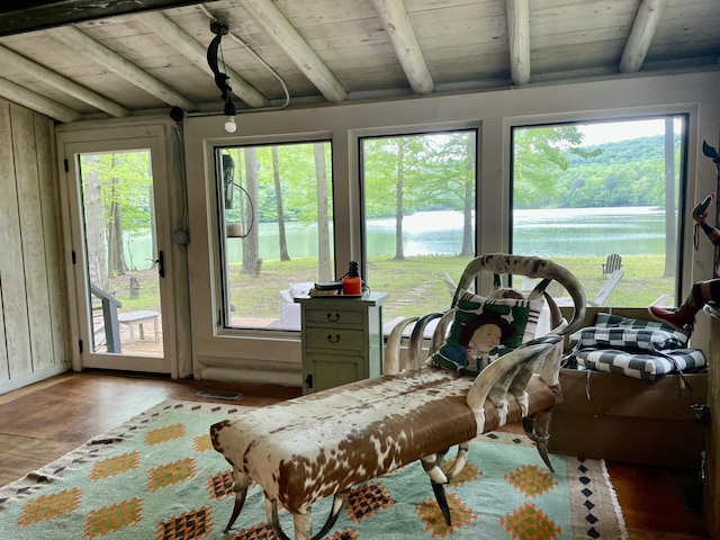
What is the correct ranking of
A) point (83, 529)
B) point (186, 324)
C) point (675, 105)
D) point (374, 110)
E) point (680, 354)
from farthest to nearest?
point (186, 324)
point (374, 110)
point (675, 105)
point (680, 354)
point (83, 529)

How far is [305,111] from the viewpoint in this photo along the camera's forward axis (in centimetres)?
327

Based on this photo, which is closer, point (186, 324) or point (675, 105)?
point (675, 105)

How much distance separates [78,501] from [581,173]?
3.18 metres

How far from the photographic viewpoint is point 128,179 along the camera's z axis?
12.6ft

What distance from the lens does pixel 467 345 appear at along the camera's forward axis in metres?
2.23

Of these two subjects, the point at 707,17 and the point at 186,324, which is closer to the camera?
the point at 707,17

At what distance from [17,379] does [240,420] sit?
2923 mm

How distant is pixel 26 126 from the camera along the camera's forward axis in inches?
142

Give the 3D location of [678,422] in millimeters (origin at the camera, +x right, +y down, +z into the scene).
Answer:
(1467, 701, 2152)

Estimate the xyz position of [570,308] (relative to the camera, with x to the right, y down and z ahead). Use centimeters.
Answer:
(118, 22, 261)

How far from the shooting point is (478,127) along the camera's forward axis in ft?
9.92

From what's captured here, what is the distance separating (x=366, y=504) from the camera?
1966 mm

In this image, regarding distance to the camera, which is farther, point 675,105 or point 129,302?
point 129,302

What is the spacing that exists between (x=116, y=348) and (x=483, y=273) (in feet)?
10.3

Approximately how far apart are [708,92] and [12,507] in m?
3.96

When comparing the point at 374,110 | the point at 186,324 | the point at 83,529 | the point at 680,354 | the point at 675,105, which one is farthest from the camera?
the point at 186,324

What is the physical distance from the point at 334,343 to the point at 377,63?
175 cm

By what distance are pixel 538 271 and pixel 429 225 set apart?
3.65ft

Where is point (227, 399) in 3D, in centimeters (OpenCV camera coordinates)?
(-92, 91, 326)

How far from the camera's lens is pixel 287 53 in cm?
269

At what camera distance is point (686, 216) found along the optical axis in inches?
108

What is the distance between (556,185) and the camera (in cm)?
297
